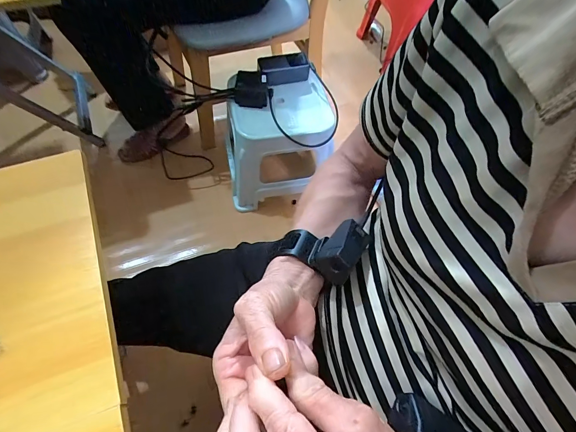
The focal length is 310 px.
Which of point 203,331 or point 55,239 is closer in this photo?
point 55,239

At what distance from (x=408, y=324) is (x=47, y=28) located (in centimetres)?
181.8

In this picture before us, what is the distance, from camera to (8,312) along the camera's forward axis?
284 mm

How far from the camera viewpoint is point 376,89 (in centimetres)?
29.5

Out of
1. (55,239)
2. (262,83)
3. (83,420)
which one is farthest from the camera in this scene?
(262,83)

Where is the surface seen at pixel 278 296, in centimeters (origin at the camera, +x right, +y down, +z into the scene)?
(-0.7, 6.2, 23.9)

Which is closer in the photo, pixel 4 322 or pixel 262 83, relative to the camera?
pixel 4 322

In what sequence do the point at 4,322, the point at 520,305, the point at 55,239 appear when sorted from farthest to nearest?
the point at 55,239 > the point at 4,322 > the point at 520,305

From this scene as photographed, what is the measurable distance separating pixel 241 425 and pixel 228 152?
0.814 meters

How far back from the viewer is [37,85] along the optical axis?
3.854 feet

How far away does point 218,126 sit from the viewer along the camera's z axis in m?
1.153

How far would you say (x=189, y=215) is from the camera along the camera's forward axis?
928mm

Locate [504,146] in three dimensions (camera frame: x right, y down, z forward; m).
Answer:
(0.121, -0.039, 0.176)

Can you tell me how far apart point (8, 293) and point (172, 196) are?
66.0 centimetres

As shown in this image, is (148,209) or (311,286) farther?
(148,209)

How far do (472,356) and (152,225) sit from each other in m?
0.865

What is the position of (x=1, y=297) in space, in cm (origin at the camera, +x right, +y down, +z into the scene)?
(-27.2, 7.7, 29.2)

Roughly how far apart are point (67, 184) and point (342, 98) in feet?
3.851

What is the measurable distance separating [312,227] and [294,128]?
0.485 metres

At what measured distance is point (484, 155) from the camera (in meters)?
0.188

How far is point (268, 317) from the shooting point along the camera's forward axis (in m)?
0.210

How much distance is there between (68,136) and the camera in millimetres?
999

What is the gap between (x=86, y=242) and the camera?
1.070 ft
